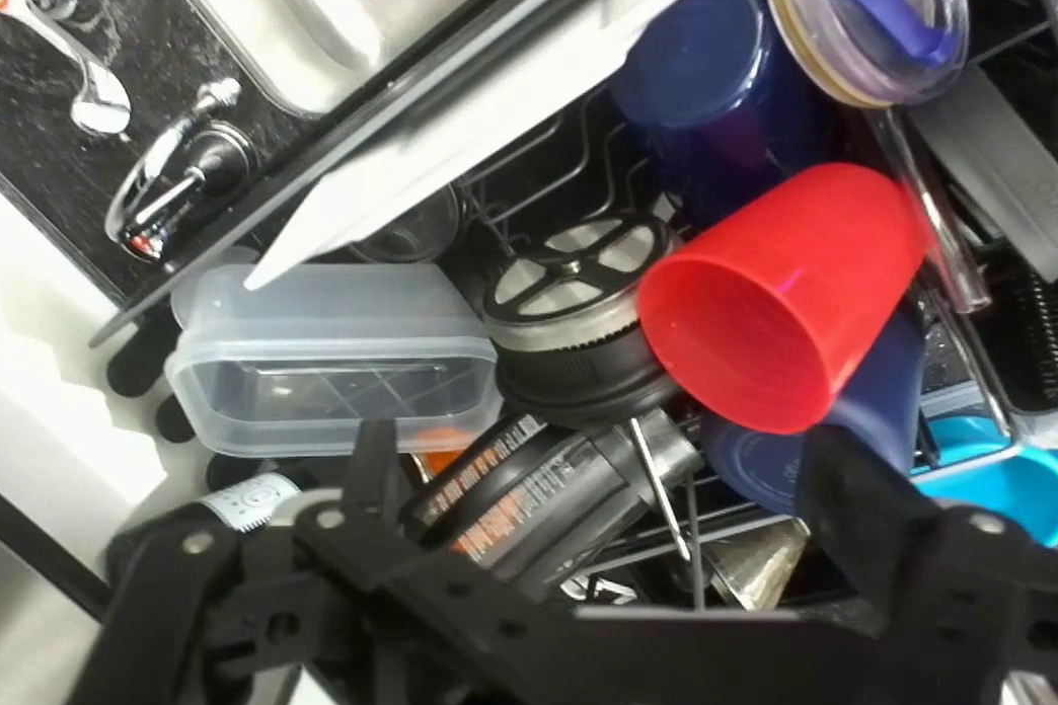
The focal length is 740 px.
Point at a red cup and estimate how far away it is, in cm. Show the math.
Location: (730, 306)
Endpoints: (738, 211), (848, 378)
Apparent size = sqrt((848 - 738)**2 + (378 - 211)**2) = 200 px
Physical size ~ 7.0 cm
Distance = focal length * physical size / apparent size = 740 * 7.0 / 200 = 25.9 cm
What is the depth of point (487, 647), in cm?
8.1
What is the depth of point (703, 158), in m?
0.300
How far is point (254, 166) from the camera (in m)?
0.520
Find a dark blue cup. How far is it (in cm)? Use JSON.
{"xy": [721, 101], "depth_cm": 26.1}
